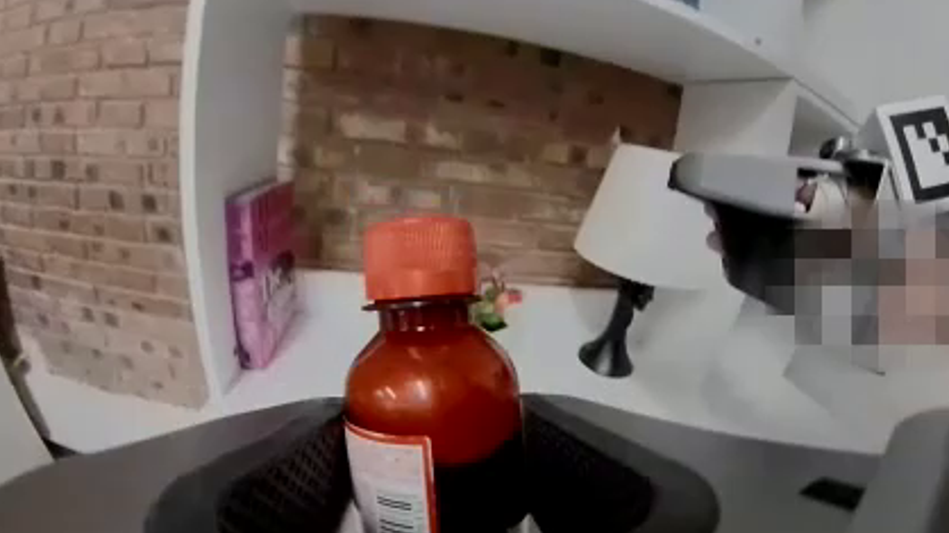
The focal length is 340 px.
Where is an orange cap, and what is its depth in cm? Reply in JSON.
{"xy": [423, 257], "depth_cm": 7.9}
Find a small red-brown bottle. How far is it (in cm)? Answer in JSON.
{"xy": [434, 404], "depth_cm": 7.1}
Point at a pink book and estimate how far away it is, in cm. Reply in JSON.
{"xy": [262, 212], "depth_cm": 39.5}
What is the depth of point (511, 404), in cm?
8.1
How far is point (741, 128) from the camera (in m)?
0.404
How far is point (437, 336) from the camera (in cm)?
8.1
